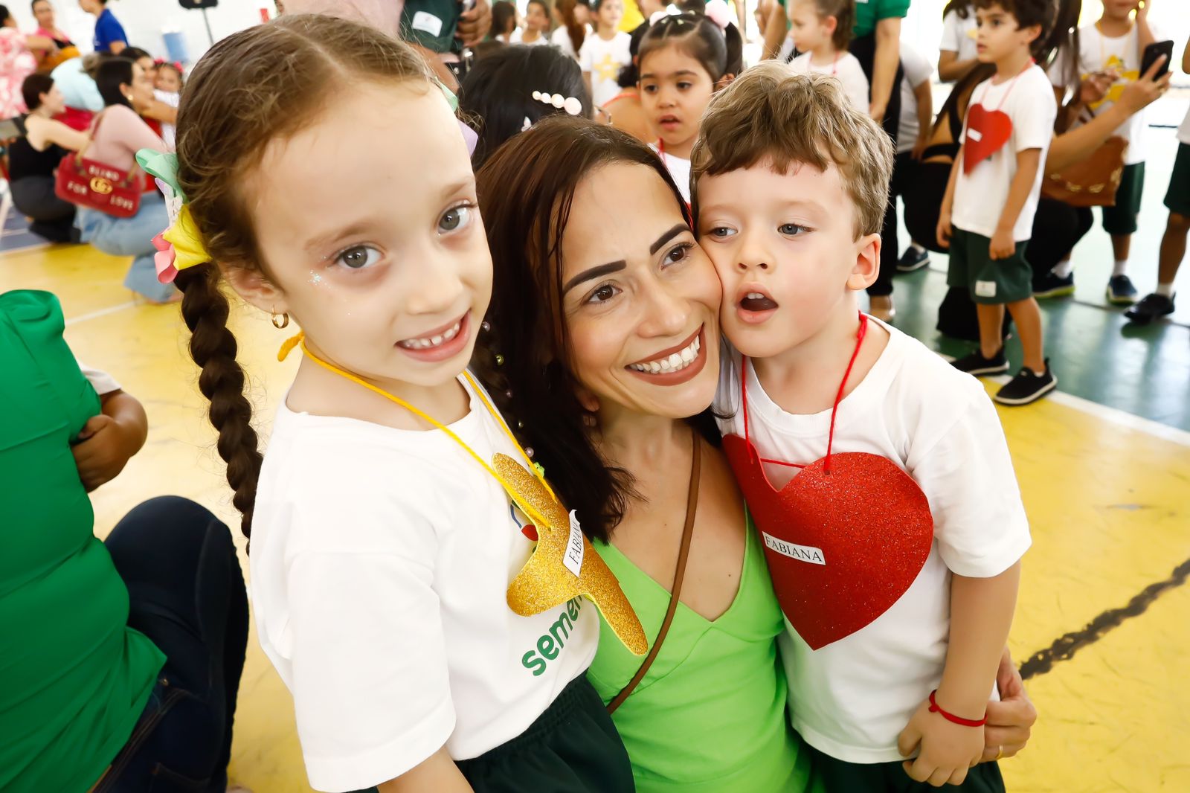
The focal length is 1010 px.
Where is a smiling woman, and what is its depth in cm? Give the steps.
Location: (640, 443)
Edges: (550, 119), (731, 786)
Size in pixels = sqrt((731 - 550)**2 + (786 - 119)**2) = 691 px
Actual size ~ 51.2 cm
Depth = focal length * actual size / size in pixels = 1010 * 51.2 / 691 = 74.8 cm
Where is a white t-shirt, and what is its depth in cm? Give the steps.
Location: (965, 536)
Edges: (872, 761), (915, 339)
Size in pixels = sqrt((915 - 872)**2 + (761 - 339)**2) = 424 px
Actual size ~ 29.8 cm
Depth = focal length * actual size / size in pixels = 1010 * 29.8 / 424 = 71.0 cm
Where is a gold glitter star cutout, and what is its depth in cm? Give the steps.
Location: (553, 566)
Edges: (491, 461), (637, 654)
Size in pixels = sqrt((637 - 491)**2 + (654 - 461)**2) = 242 px
Actual size ~ 15.7 cm
Depth = focal length * actual size / size in pixels = 1010 * 15.7 / 242 = 65.5 cm
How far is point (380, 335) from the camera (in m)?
0.580
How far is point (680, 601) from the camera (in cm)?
76.0
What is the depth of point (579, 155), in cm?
69.4
